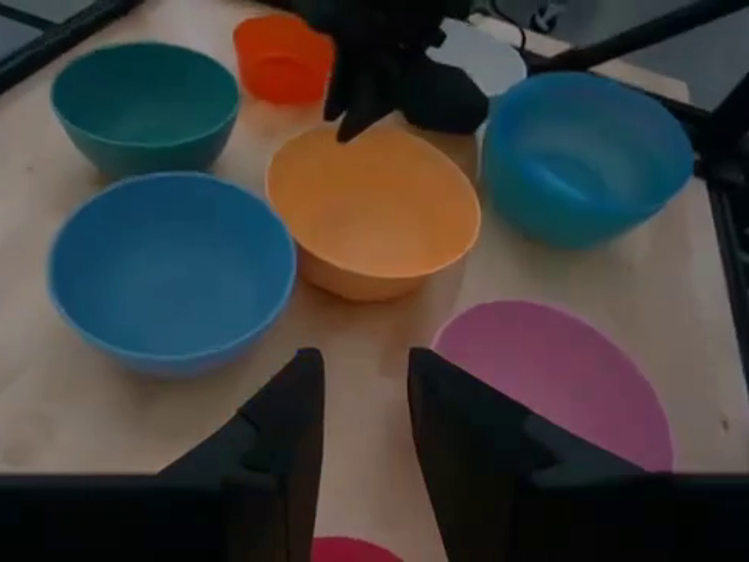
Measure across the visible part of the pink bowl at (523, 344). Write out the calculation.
Actual span ~ 13.8 cm
Edge pixels: (464, 312), (668, 429)
Span in pixels = sqrt((668 - 464)**2 + (429 - 312)**2) = 235 px
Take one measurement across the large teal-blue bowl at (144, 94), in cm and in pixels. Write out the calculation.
Actual span ~ 14.6 cm
Edge pixels: (58, 116), (238, 100)
Span in pixels = sqrt((238 - 58)**2 + (116 - 100)**2) = 181 px
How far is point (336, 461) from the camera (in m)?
0.330
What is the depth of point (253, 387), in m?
0.353
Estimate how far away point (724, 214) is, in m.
0.561
